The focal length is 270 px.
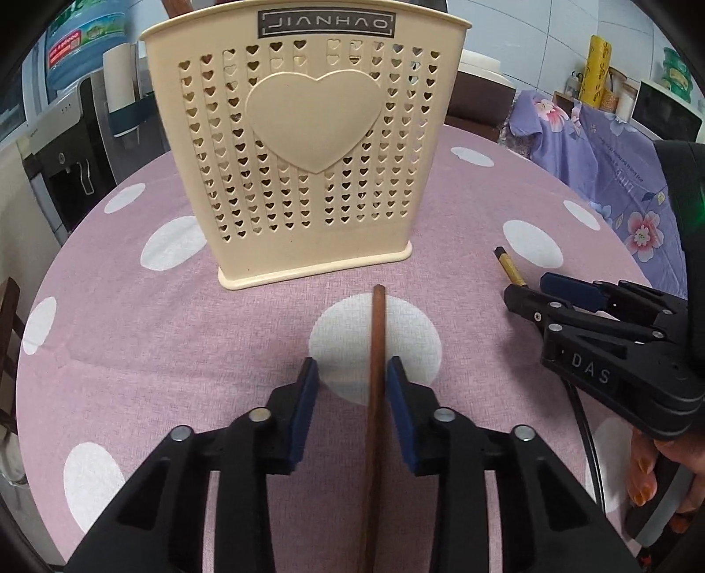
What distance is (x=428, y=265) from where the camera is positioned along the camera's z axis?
181mm

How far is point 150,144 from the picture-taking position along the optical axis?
0.520 m

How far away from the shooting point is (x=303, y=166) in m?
0.112

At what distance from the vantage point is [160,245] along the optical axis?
185 mm

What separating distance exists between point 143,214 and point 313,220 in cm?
22.3

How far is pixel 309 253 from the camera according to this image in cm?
15.9

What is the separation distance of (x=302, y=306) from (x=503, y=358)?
0.401 ft

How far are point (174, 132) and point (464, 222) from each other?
22.2 cm

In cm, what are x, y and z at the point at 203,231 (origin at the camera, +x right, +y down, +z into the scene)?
(-8.0, -3.4, 12.6)

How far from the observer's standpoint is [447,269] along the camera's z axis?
0.590 feet

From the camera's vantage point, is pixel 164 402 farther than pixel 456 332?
No

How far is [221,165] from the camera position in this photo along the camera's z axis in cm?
10.0

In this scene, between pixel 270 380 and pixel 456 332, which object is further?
pixel 456 332

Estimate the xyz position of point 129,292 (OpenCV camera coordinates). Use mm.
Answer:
(-169, -3, 153)

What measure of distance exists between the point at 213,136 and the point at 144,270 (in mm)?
141

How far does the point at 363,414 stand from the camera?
0.118 metres

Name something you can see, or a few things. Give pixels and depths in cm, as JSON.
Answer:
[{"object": "round brown wooden chopstick", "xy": [374, 374], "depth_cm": 12.9}, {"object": "pink polka-dot tablecloth", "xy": [132, 353], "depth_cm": 12.4}, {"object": "raised heart", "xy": [308, 145], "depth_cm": 10.4}]

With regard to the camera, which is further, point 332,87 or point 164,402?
point 164,402
